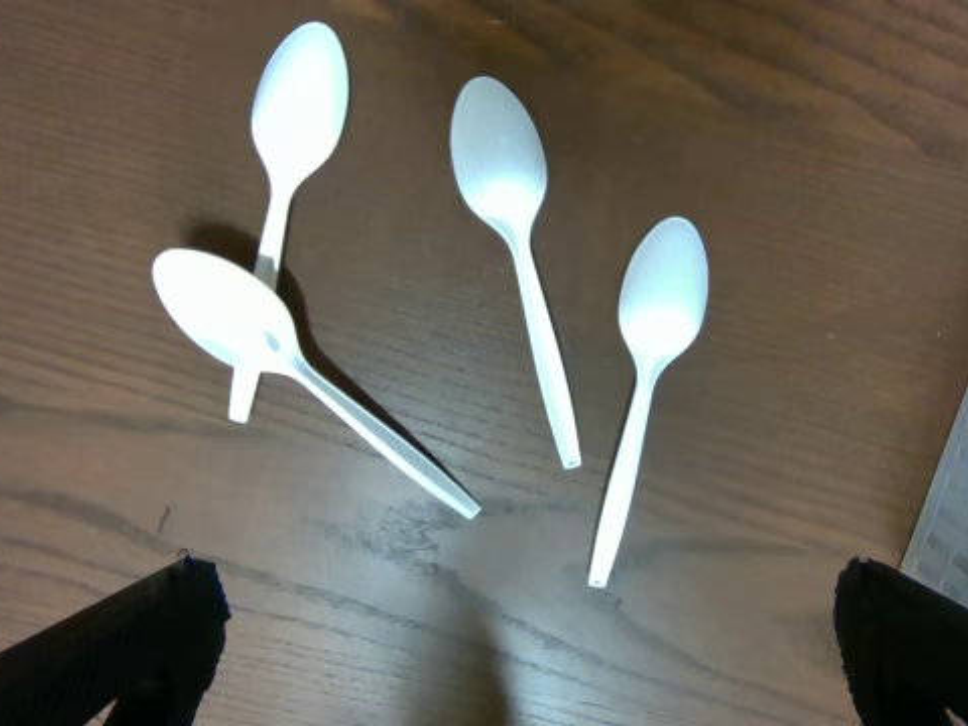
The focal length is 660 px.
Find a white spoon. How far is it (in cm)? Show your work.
Pixel: (499, 158)
Edge pixels: (477, 77), (574, 466)
Size in pixels = √((574 − 477)² + (466 − 77)²) = 401 px
True size ≈ 16.9 cm
Distance from the camera = focal length × true size ÷ size in pixels = 660 × 16.9 ÷ 401 = 27.8 cm
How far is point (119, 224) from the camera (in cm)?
27.2
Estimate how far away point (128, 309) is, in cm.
27.9
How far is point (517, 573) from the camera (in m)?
0.302
